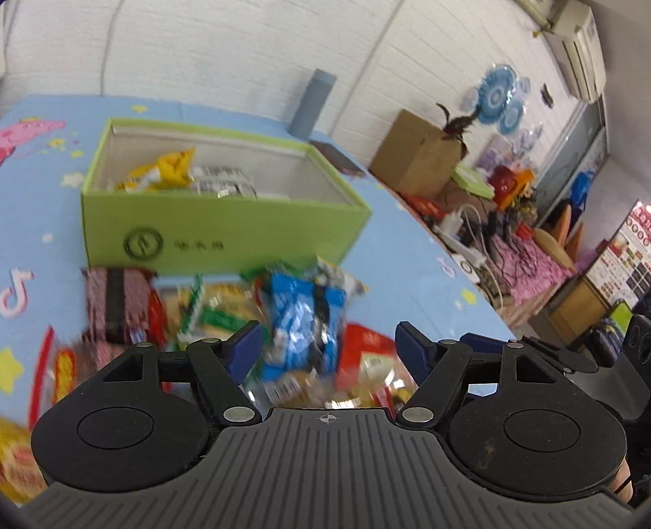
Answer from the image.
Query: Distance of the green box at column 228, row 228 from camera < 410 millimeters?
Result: Yep.
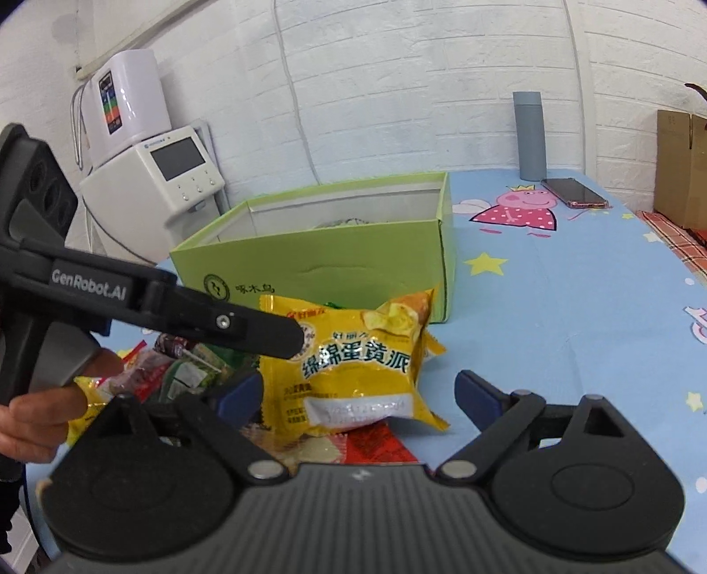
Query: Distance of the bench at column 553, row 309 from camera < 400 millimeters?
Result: Yep.
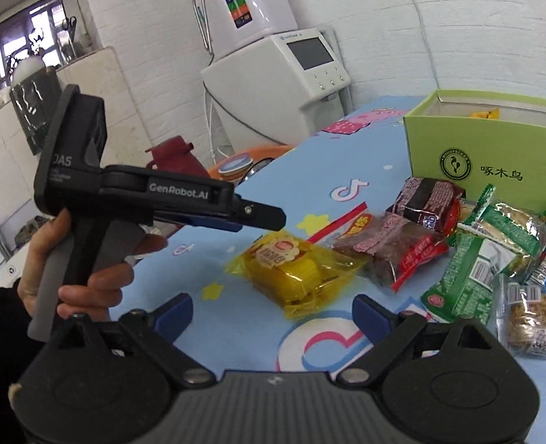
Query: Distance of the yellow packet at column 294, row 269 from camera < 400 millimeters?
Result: Yep.
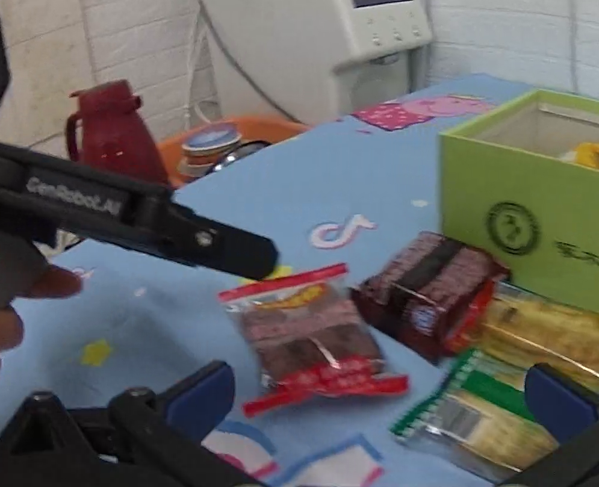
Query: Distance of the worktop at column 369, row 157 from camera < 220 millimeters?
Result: Nope.
